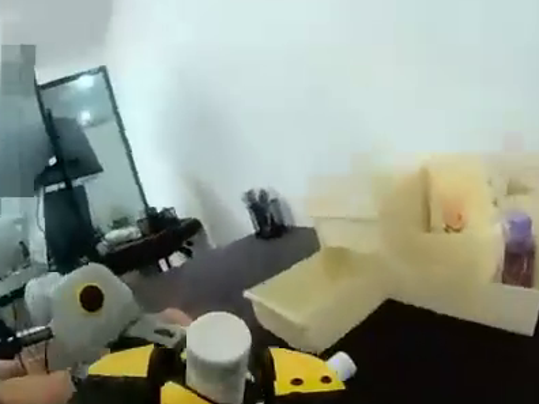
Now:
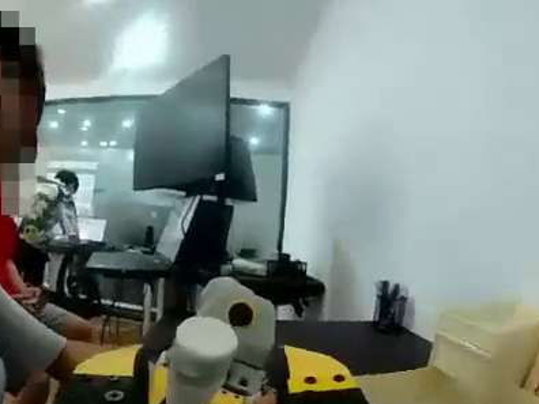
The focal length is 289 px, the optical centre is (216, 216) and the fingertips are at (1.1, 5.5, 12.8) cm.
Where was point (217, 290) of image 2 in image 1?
[65, 281]
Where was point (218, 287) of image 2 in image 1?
[68, 278]
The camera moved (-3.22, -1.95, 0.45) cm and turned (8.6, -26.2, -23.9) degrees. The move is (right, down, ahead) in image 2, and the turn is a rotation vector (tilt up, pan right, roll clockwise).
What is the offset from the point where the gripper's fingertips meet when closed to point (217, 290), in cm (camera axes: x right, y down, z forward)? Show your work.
In image 1: (65, 281)
Lens distortion: too large to triangulate
Depth: about 25.5 cm
Right of the camera = (x - centre x) * depth / focal length = (217 - 216) * 25.5 / 289 = 0.1 cm
Down from the camera = (y - centre y) * depth / focal length = (290 - 216) * 25.5 / 289 = 6.5 cm
From the fingertips = (right, down, depth) - fingertips = (0.1, 6.5, 25.5) - (1.1, 5.5, 12.8) = (-1.0, 1.0, 12.7) cm
Between the fingers? no
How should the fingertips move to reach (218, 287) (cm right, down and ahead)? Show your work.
In image 1: (68, 278)
Lens distortion: too large to triangulate
Depth: about 25.8 cm
Right of the camera: about 0.2 cm
Down from the camera: about 6.5 cm
From the fingertips = (right, down, depth) - fingertips = (0.2, 6.5, 25.8) - (1.1, 5.5, 12.8) = (-0.9, 1.0, 13.0) cm
Between the fingers? no
